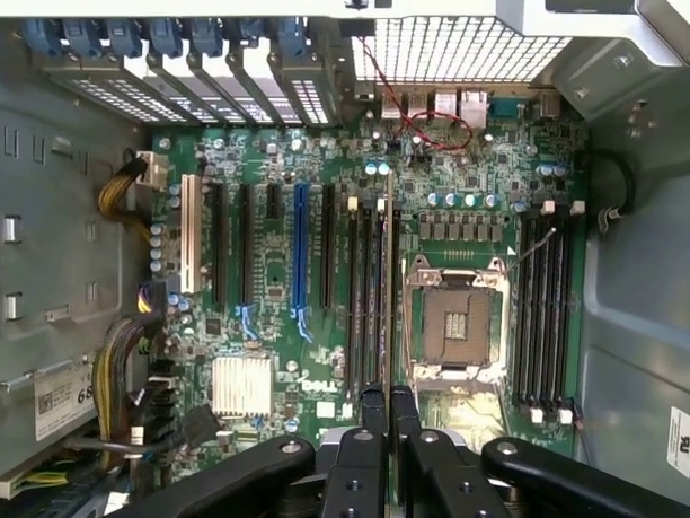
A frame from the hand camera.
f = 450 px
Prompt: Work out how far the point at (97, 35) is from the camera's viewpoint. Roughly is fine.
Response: 22 centimetres.

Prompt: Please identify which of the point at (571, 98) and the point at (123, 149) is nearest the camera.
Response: The point at (571, 98).

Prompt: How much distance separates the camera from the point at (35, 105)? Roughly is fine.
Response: 23 centimetres.

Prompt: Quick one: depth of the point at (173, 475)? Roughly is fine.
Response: 35 centimetres.

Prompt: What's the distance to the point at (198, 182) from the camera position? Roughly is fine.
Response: 32 centimetres.

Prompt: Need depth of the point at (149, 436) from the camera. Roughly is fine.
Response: 32 centimetres.

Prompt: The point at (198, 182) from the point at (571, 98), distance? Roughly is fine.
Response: 25 centimetres.

